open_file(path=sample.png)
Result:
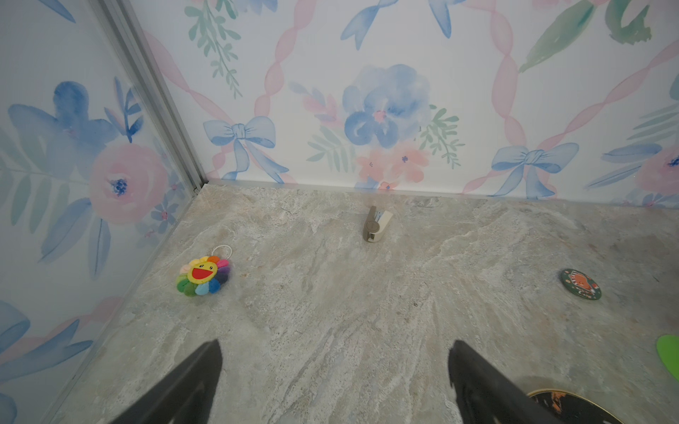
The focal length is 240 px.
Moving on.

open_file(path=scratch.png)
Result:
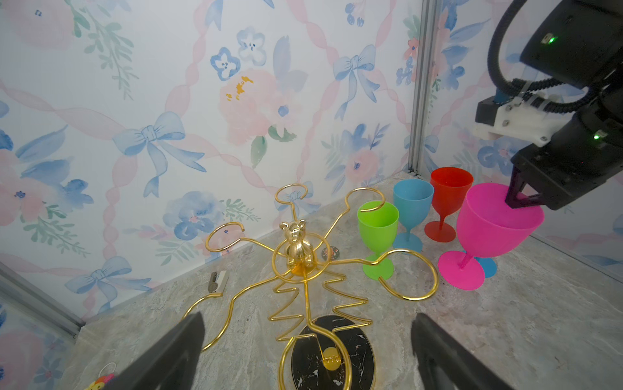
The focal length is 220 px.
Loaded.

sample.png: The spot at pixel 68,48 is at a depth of 293 millimetres.
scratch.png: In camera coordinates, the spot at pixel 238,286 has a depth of 579 millimetres.
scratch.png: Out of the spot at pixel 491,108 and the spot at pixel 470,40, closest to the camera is the spot at pixel 491,108.
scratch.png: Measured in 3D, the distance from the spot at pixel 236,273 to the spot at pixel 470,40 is 860 millimetres.
